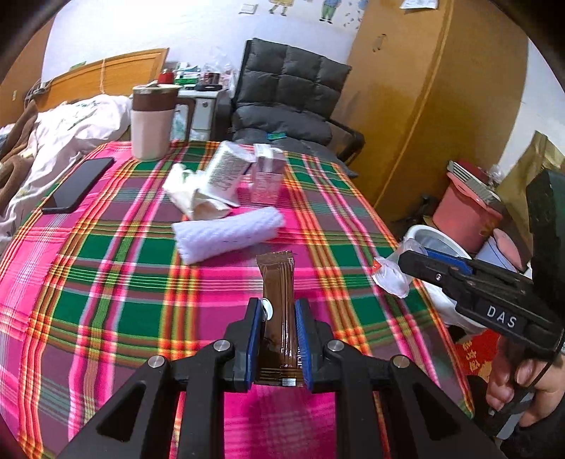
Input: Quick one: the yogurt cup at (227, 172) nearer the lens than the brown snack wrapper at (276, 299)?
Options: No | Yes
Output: No
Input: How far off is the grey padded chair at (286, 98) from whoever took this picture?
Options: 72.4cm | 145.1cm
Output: 72.4cm
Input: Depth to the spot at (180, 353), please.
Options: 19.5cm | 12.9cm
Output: 12.9cm
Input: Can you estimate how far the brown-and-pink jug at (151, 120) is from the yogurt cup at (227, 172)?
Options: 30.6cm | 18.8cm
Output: 18.8cm
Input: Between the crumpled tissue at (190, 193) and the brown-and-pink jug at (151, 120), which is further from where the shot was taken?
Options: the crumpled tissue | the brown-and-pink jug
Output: the brown-and-pink jug
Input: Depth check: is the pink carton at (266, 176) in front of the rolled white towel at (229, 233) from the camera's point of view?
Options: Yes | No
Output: No
